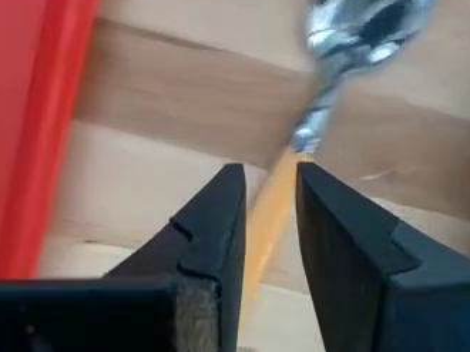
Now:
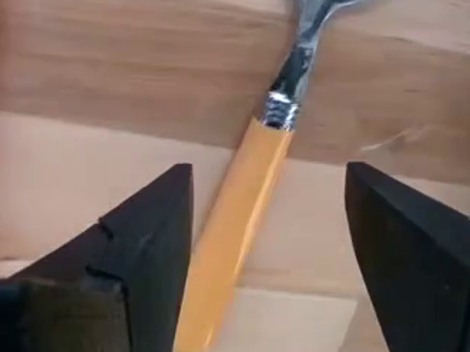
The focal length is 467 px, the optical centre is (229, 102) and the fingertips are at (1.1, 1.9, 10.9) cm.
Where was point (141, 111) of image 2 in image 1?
[203, 136]
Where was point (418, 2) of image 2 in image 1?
[409, 72]
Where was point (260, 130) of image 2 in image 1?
[289, 156]
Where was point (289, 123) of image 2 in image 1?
[312, 153]
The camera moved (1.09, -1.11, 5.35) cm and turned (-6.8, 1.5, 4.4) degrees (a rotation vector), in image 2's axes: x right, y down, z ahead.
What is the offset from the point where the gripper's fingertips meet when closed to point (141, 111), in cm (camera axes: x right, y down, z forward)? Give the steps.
Match in image 1: (203, 136)
Lens distortion: small
Corrected for the turn = (203, 136) rotated by (6.8, -1.5, -4.4) degrees = (191, 83)
Parallax in x = 191 - 141 = 50 px
Pixels from centre = 191 - 229 = -38 px
Depth = (focal length · move right - pixels from centre · move ahead) / parallax = (467 · 1.09 - (-38) · 5.35) / 50 = (509.03 - (-203.3)) / 50 = 712.33 / 50 = 14.2 cm
Right of the camera = (x - centre x) · depth / focal length = (141 - 229) · 14.2 / 467 = -2.7 cm
Down from the camera = (y - centre y) · depth / focal length = (111 - 102) · 14.2 / 467 = 0.3 cm
Offset = (right, down, depth) - fingertips = (-2.7, 0.3, 14.2) - (1.1, 1.9, 10.9) = (-3.8, -1.6, 3.3) cm
Would the fingertips close on that exact spot? no
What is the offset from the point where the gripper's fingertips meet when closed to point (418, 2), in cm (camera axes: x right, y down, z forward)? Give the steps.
Match in image 1: (409, 72)
Lens distortion: small
Corrected for the turn = (409, 72) rotated by (6.8, -1.5, -4.4) degrees = (393, 3)
Parallax in x = 393 - 418 = -25 px
Pixels from centre = 393 - 229 = 164 px
Depth = (focal length · move right - pixels from centre · move ahead) / parallax = (467 · 1.09 - 164 · 5.35) / (-25) = (509.03 - 877.4) / (-25) = -368.37 / (-25) = 14.7 cm
Right of the camera = (x - centre x) · depth / focal length = (418 - 229) · 14.7 / 467 = 5.9 cm
Down from the camera = (y - centre y) · depth / focal length = (2 - 102) · 14.7 / 467 = -3.1 cm
Offset = (right, down, depth) - fingertips = (5.9, -3.1, 14.7) - (1.1, 1.9, 10.9) = (4.8, -5.0, 3.8) cm
Would the fingertips close on that exact spot? no
